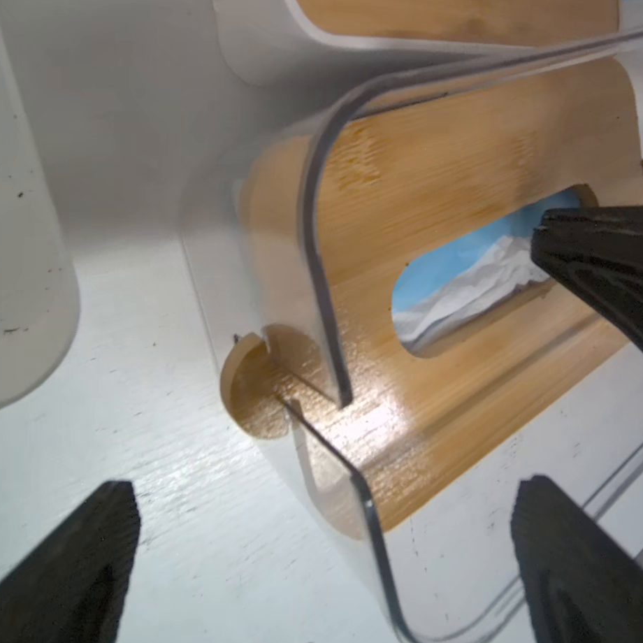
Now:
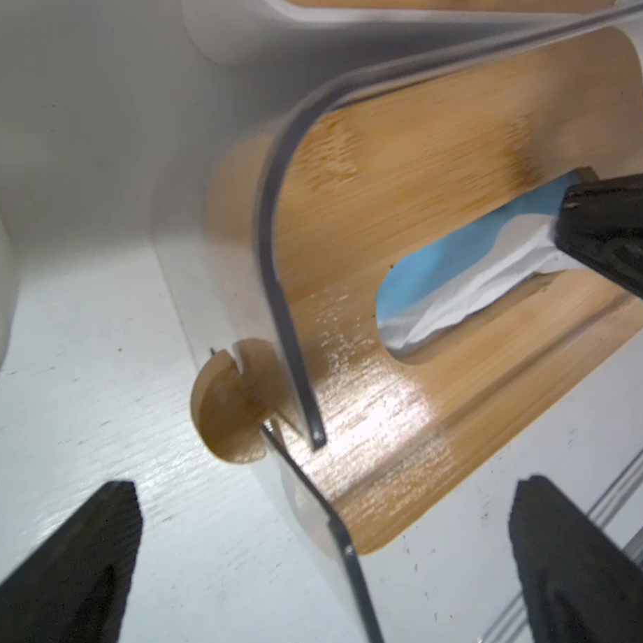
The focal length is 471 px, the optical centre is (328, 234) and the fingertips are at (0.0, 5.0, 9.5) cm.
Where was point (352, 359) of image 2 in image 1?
[368, 348]
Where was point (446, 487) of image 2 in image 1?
[449, 478]
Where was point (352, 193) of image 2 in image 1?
[375, 194]
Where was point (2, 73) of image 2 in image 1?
[60, 81]
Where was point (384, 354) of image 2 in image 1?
[397, 346]
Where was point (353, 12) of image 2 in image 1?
[375, 40]
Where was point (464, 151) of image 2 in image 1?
[474, 162]
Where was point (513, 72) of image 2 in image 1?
[519, 93]
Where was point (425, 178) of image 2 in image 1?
[439, 184]
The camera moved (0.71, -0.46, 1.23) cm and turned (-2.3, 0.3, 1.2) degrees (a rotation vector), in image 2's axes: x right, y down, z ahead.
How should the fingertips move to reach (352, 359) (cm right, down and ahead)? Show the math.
In image 1: (368, 348)
Lens distortion: small
Without the rotation = (368, 348) rotated by (2.3, -0.3, -1.2) degrees = (367, 327)
Parallax in y = 327 - 359 = -32 px
Pixels from centre = 327 - 234 = 93 px
Depth = (focal length · move down - pixels from centre · move ahead) / parallax = (471 · (-0.46) - 93 · 1.23) / (-32) = (-216.66 - 114.39) / (-32) = -331.05 / (-32) = 10.3 cm
Right of the camera = (x - centre x) · depth / focal length = (352 - 328) · 10.3 / 471 = 0.5 cm
Down from the camera = (y - centre y) · depth / focal length = (359 - 234) · 10.3 / 471 = 2.7 cm
From the fingertips = (right, down, depth) - fingertips = (0.5, 2.7, 10.3) - (0.0, 5.0, 9.5) = (0.5, -2.3, 0.8) cm
Between the fingers? no
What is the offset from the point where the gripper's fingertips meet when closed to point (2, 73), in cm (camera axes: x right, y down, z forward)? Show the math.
In image 1: (60, 81)
Lens distortion: small
Without the rotation = (60, 81) rotated by (2.3, -0.3, -1.2) degrees = (50, 65)
Parallax in x = 50 - 2 = 48 px
Pixels from centre = 50 - 328 = -278 px
Depth = (focal length · move right - pixels from centre · move ahead) / parallax = (471 · 0.71 - (-278) · 1.23) / 48 = (334.41 - (-341.94)) / 48 = 676.35 / 48 = 14.1 cm
Right of the camera ≈ -9.8 cm
Down from the camera ≈ -4.5 cm
From the fingertips = (right, down, depth) - fingertips = (-9.8, -4.5, 14.1) - (0.0, 5.0, 9.5) = (-9.8, -9.5, 4.6) cm
Between the fingers? no
